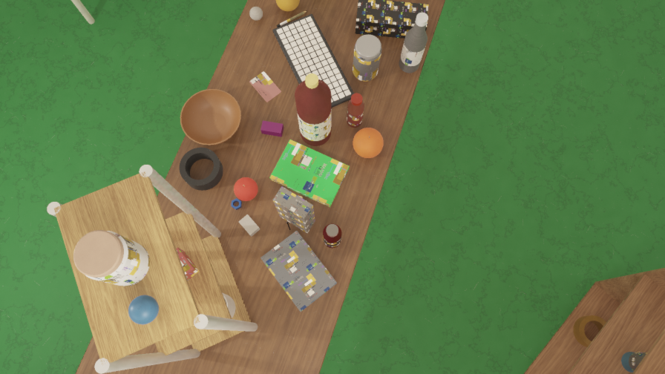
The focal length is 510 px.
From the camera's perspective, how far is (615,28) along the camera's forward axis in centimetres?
225.2

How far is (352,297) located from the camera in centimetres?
193.0

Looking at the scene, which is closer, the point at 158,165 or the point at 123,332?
the point at 123,332

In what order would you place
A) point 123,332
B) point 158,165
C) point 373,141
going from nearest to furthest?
point 123,332
point 373,141
point 158,165

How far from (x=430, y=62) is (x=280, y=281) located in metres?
1.298

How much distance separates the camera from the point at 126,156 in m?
2.082

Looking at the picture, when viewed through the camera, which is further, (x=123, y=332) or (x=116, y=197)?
(x=116, y=197)

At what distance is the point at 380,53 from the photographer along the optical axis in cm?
139.6

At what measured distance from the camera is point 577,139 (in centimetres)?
210.8

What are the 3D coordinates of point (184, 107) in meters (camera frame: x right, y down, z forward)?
(-0.410, -0.219, 1.426)

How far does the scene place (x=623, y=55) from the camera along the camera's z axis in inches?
87.22

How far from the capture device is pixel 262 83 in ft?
4.926

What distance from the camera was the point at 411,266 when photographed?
1.963m

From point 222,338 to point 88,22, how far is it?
5.417ft

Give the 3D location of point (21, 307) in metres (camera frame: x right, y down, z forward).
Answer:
(-1.156, 0.449, 1.916)

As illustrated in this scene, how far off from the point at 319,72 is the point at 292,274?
585 millimetres

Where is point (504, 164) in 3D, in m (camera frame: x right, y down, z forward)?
(0.693, -0.091, 2.077)

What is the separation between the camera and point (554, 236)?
1996 millimetres

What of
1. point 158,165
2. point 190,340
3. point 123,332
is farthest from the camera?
point 158,165

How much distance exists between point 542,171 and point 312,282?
1.208 m

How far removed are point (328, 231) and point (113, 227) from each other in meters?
0.552

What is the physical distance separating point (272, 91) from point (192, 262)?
61.6 cm
